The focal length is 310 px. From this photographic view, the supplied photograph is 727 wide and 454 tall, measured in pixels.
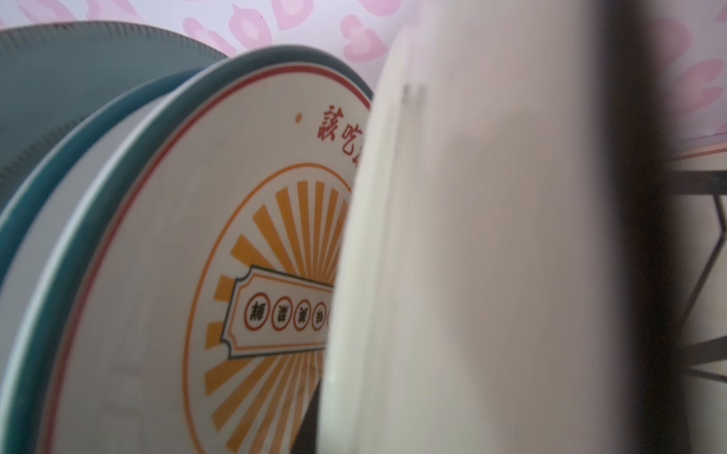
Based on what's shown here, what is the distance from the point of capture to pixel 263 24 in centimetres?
30.3

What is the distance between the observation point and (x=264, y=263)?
0.112 metres

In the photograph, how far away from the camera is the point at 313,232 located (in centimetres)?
13.3

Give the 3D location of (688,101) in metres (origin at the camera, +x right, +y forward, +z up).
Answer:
(0.361, 0.344, 0.131)

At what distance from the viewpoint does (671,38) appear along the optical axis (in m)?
0.289

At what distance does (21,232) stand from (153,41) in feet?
0.305

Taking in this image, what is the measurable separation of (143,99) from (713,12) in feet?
1.426

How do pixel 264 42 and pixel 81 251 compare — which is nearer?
pixel 81 251

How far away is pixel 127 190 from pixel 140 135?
12mm

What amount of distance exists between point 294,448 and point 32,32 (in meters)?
0.139

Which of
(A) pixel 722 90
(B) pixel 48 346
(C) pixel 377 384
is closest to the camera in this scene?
(B) pixel 48 346

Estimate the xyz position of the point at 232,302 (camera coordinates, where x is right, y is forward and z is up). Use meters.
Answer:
(-0.043, 0.101, -0.023)

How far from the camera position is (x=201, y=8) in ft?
0.962

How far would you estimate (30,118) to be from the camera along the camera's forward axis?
0.099 meters

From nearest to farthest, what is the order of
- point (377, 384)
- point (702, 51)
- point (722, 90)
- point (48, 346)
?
point (48, 346) → point (377, 384) → point (702, 51) → point (722, 90)

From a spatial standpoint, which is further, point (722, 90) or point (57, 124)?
point (722, 90)

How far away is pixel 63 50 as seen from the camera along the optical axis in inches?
4.04

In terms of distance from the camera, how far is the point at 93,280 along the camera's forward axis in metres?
0.063

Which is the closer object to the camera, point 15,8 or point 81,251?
point 81,251

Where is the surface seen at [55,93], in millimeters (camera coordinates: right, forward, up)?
(-106, 103, 43)

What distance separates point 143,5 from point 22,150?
28.4 cm

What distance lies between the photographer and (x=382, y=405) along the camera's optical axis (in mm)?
96

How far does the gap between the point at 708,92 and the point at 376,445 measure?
0.490 metres
